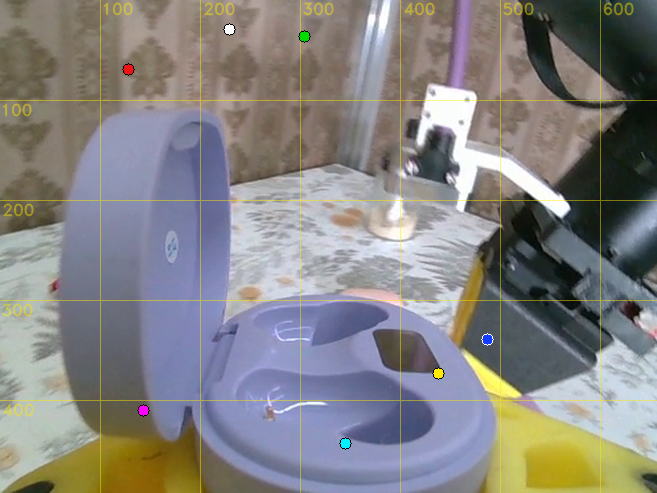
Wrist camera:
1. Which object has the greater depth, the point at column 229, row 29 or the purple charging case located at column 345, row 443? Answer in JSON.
{"answer": "point at column 229, row 29"}
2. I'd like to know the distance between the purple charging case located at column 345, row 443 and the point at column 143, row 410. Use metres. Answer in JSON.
{"answer_m": 0.022}
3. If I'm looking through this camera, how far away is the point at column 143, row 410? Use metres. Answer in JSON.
{"answer_m": 0.054}
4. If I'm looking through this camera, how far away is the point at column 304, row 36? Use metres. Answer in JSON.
{"answer_m": 0.771}
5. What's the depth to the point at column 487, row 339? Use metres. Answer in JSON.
{"answer_m": 0.231}
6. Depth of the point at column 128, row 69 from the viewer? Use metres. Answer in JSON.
{"answer_m": 0.569}
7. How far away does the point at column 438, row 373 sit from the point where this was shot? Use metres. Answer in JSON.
{"answer_m": 0.072}
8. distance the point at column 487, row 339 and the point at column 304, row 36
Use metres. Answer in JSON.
{"answer_m": 0.658}
